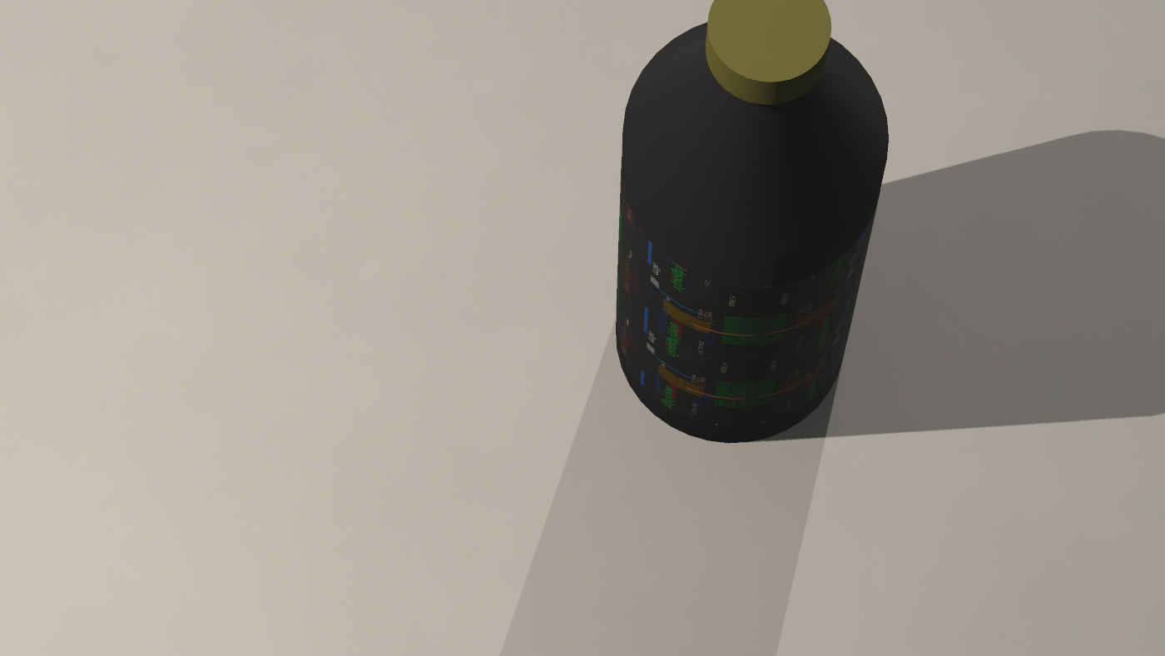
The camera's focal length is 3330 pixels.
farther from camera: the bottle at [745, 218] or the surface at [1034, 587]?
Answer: the surface at [1034, 587]
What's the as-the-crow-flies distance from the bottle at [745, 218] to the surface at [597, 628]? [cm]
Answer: 17.4 centimetres
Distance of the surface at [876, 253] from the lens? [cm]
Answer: 101.1 centimetres
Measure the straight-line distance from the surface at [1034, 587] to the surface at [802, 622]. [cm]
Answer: 6.9 centimetres
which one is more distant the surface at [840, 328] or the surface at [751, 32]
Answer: the surface at [840, 328]
